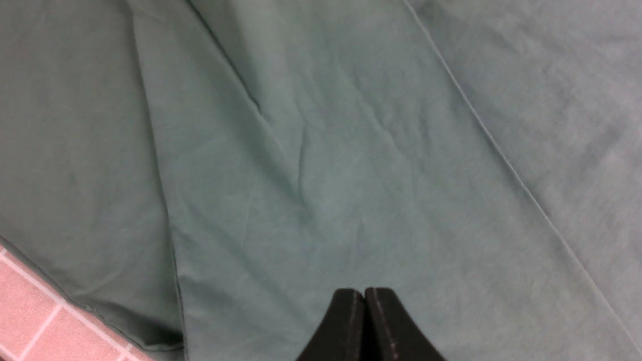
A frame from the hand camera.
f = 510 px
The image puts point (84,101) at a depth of thirty-three centimetres.
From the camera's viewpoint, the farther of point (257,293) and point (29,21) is point (29,21).
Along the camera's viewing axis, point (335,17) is thirty-two centimetres out.
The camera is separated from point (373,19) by thirty-two centimetres.
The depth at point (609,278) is twenty-eight centimetres.
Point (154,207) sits thirty-one centimetres from the camera.
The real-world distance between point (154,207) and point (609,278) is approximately twenty-six centimetres.
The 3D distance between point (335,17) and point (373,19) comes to two centimetres.
